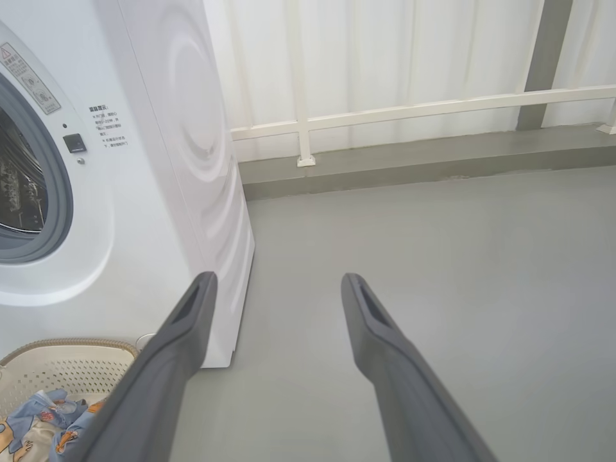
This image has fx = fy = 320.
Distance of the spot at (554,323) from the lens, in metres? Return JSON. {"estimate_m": 0.650}
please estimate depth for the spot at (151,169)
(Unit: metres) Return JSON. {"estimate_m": 0.368}
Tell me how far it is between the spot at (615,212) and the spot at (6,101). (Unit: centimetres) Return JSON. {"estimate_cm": 135.8}
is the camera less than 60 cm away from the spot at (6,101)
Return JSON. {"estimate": true}
